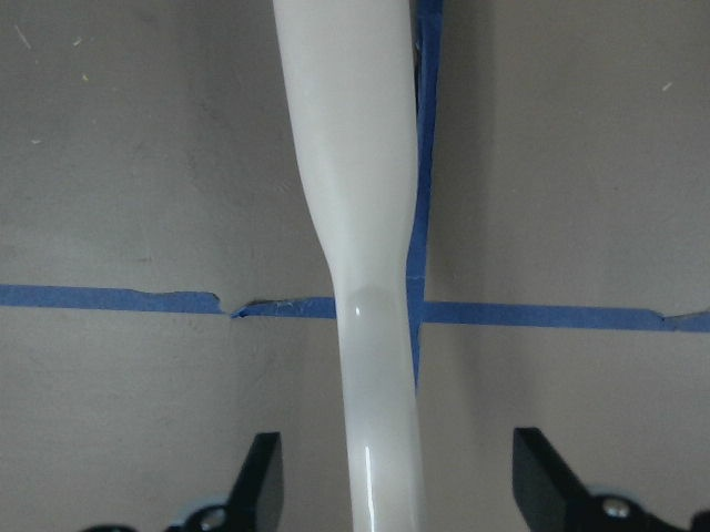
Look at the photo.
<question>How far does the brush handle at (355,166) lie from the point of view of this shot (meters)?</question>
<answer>Around 0.155m.</answer>
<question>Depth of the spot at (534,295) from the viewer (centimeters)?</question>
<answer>The camera is 21.9cm from the spot at (534,295).</answer>
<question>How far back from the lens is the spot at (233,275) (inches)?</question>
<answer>The depth is 8.7in.</answer>
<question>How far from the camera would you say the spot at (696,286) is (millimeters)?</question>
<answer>Roughly 216mm from the viewpoint.</answer>
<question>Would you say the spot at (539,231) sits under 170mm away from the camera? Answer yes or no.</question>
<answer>No.</answer>
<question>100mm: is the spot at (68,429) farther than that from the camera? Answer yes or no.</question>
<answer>Yes.</answer>
